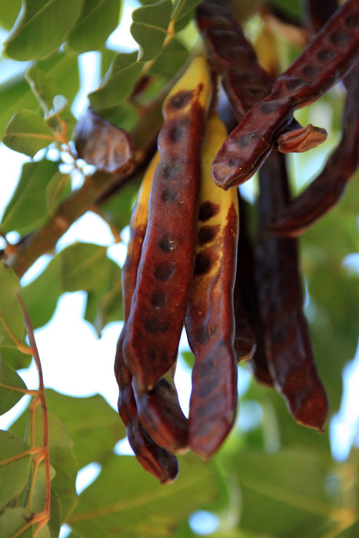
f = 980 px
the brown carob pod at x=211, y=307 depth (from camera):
376 millimeters
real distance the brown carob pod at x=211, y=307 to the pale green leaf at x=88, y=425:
150 millimeters
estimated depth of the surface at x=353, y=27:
436 millimeters
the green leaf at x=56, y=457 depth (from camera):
427 millimeters
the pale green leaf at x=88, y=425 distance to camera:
497 millimeters
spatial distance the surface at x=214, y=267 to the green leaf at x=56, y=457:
115 millimeters
